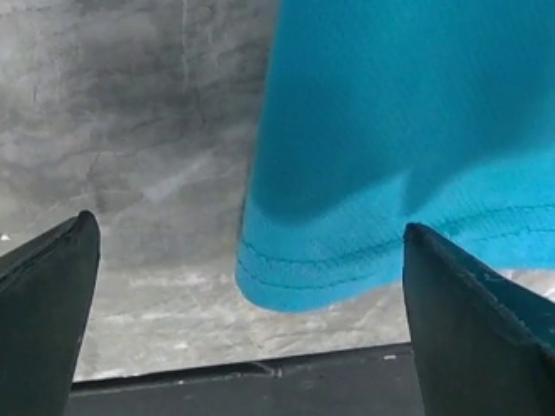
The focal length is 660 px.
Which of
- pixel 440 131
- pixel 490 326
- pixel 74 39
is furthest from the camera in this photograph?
pixel 440 131

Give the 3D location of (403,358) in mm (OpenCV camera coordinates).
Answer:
(45, 53, 239)

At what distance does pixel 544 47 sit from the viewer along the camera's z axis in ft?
0.424

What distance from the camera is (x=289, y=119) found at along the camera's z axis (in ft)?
0.442

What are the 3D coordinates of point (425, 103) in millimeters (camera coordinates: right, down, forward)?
(31, -22, 136)

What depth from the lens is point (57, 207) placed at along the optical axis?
0.507 feet

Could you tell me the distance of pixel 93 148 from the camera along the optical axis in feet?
0.464

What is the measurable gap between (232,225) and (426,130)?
5.7cm

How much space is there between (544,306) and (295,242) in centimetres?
6.7

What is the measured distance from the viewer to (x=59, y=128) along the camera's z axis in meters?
0.136

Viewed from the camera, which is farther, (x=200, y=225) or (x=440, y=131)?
(x=200, y=225)

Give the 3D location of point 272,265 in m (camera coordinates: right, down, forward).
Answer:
(-0.001, 0.014, 0.158)

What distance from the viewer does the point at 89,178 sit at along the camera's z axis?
0.149m

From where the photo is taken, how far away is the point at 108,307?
191 millimetres

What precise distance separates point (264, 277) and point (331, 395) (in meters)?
0.108

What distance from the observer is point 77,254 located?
0.135m

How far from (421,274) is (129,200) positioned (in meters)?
0.070

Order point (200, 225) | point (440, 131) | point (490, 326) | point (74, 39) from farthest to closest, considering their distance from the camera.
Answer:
point (200, 225) > point (440, 131) > point (74, 39) > point (490, 326)

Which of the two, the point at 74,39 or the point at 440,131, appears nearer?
the point at 74,39

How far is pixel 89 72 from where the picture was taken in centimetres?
12.6

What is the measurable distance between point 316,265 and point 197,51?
0.061m
